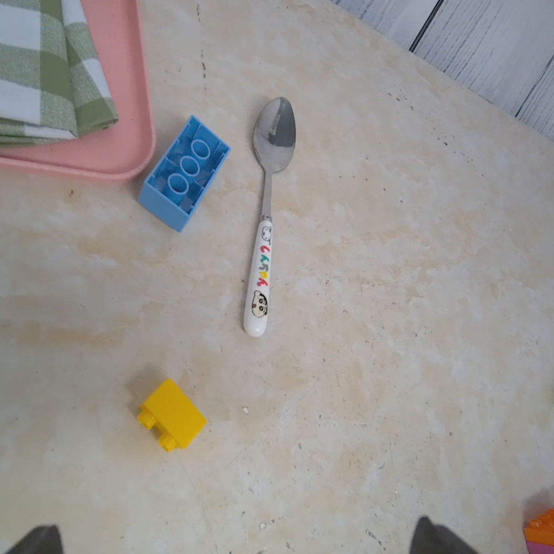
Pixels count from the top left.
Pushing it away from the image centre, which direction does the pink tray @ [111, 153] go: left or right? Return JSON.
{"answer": "left"}

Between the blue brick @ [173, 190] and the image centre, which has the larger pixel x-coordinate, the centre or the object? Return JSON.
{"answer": "the centre"}

